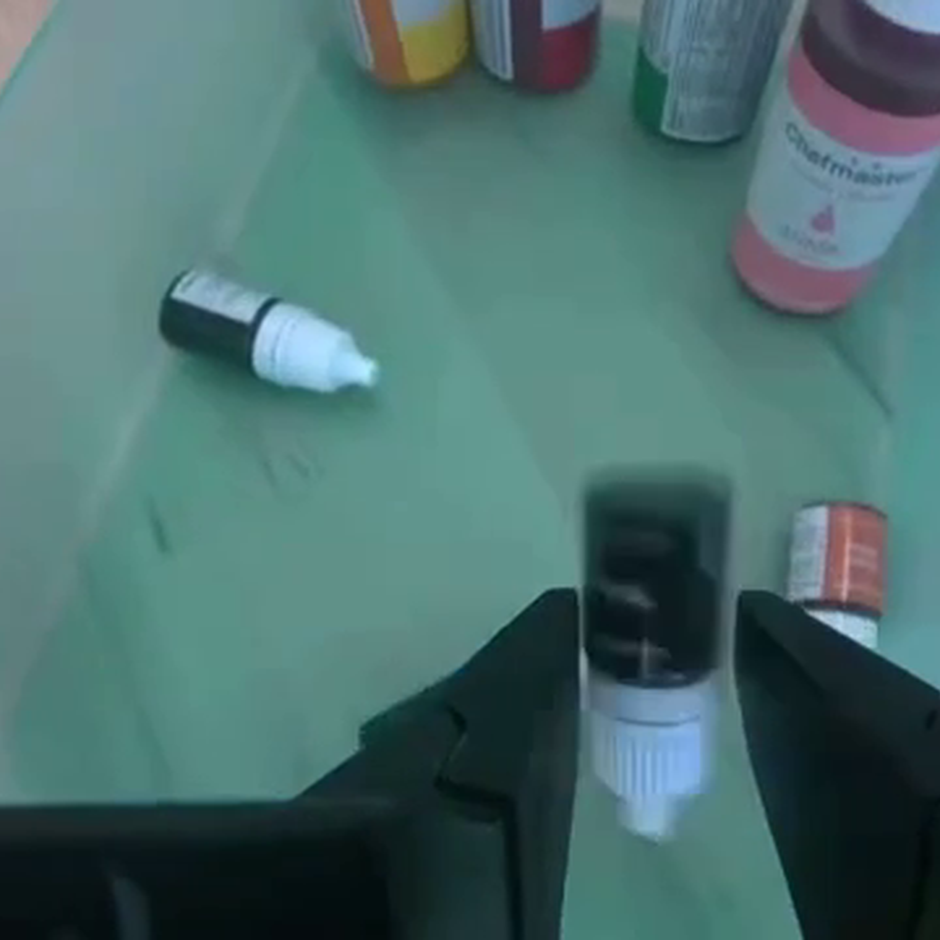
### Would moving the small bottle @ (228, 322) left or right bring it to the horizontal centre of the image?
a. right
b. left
a

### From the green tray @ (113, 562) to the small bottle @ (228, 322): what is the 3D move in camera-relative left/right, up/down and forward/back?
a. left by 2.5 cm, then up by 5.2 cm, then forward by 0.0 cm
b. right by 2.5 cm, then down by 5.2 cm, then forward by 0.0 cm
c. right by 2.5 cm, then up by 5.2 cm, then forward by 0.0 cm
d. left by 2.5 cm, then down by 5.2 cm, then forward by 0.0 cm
c

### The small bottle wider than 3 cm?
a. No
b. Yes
a

